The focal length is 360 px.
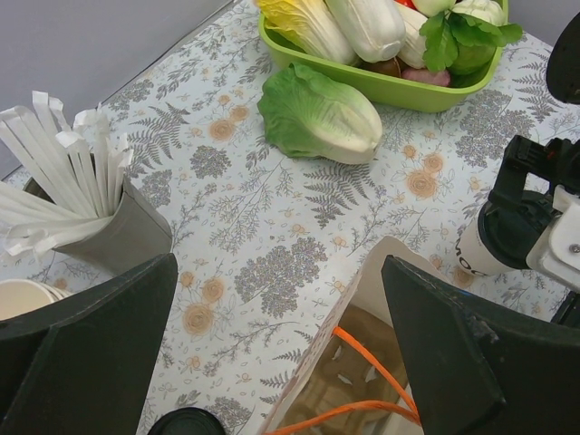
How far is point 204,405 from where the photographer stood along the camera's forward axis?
422 mm

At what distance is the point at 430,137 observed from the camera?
547 millimetres

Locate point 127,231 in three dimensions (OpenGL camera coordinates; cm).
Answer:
(-16.6, -1.1, -37.7)

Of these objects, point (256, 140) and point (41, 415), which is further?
point (256, 140)

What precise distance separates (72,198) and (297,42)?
0.400 meters

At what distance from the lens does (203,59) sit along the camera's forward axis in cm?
61.1

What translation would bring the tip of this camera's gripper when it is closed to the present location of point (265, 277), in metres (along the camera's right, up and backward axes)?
(-0.021, -0.058, -0.326)

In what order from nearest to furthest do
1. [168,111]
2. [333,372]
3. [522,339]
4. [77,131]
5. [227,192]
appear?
[522,339] → [77,131] → [333,372] → [227,192] → [168,111]

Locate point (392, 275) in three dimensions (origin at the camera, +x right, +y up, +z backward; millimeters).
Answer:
(43, -22, -139)

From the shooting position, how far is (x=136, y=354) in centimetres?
11.1

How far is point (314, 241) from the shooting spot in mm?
492

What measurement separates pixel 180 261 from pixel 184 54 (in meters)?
0.370

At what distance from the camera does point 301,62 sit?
51.2cm

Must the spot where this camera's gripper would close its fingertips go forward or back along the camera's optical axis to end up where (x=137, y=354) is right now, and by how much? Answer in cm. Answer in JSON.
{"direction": "back", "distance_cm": 3.8}

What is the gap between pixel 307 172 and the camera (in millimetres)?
529

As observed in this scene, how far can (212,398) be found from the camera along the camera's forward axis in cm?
42.5

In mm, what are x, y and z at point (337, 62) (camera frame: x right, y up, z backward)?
(81, 234, -524)

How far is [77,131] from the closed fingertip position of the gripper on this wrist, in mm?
275

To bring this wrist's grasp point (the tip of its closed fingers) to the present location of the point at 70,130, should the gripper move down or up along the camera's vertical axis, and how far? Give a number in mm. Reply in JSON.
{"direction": "up", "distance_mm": 106}

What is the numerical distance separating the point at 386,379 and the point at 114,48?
619 mm

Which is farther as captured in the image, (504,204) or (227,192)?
(227,192)

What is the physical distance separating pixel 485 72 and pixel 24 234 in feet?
1.911

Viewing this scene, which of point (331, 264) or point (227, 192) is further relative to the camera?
point (227, 192)

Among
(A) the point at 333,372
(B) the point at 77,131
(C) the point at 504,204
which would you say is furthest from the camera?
(A) the point at 333,372

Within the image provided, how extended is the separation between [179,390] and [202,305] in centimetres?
10.3

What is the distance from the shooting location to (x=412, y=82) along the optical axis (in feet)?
1.588

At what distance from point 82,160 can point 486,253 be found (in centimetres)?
43.2
